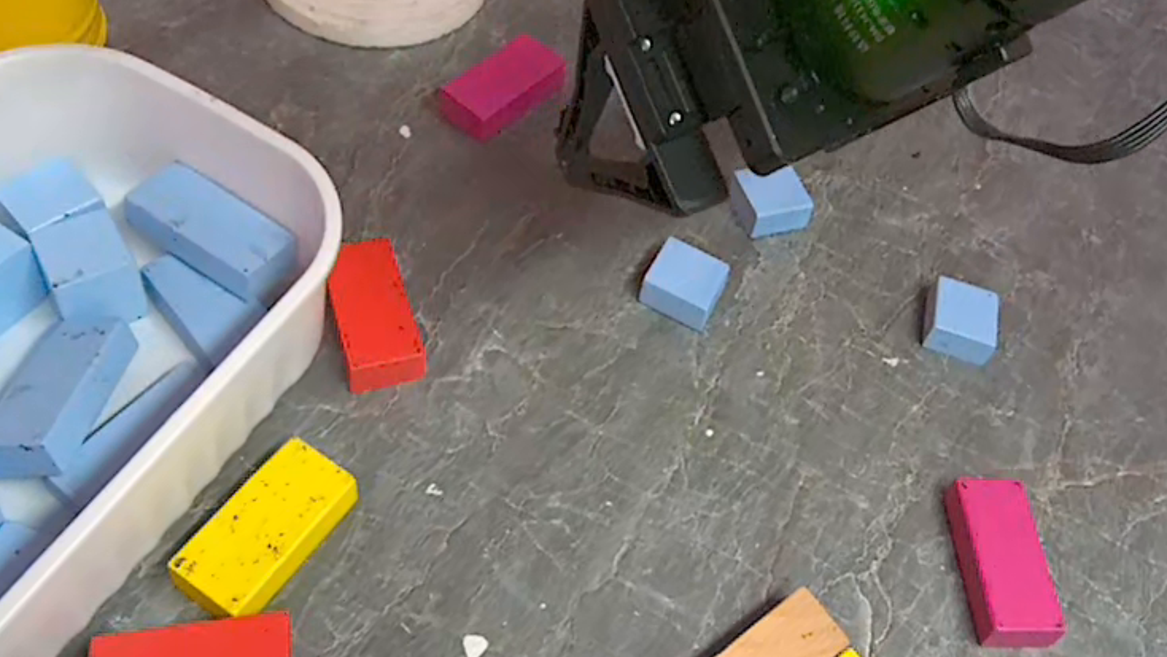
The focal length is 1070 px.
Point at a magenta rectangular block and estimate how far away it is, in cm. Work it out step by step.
Pixel: (1018, 614)
Endpoints: (986, 479), (1024, 648)
Span in the image = sqrt((1024 - 986)^2 + (648 - 479)^2) = 173 px
True span ≈ 6.2 cm
Distance = focal length * true span / span in the image = 1070 * 6.2 / 173 = 38.3 cm
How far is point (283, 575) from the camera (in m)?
0.370
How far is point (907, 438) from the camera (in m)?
0.450
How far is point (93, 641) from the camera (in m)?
0.339
